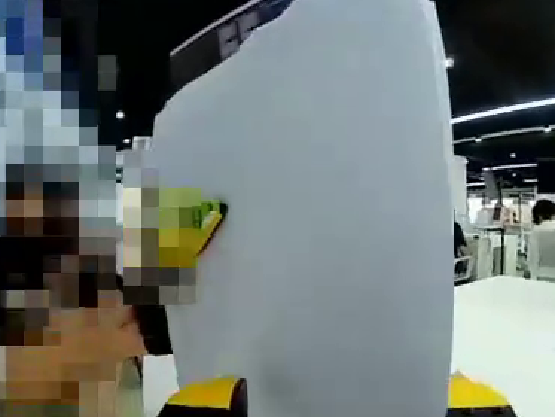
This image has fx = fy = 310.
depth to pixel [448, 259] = 2.9 inches.
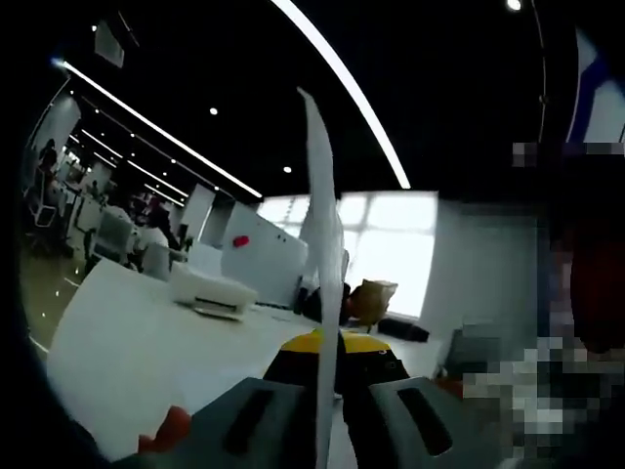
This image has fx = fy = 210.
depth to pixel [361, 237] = 128.3 inches.
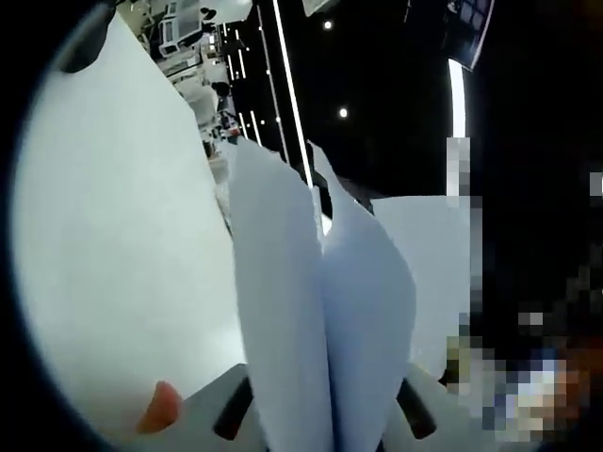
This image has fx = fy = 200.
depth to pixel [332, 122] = 126.7 inches.
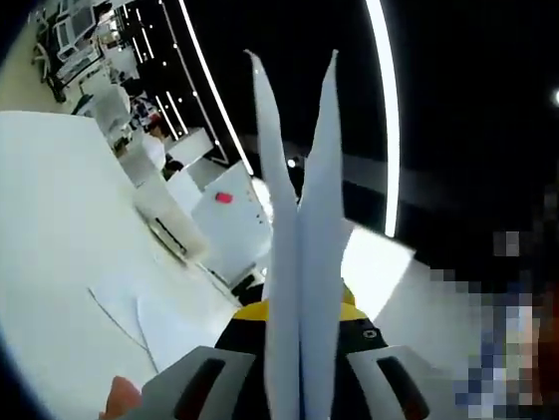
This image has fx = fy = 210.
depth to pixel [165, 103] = 221.6 inches.
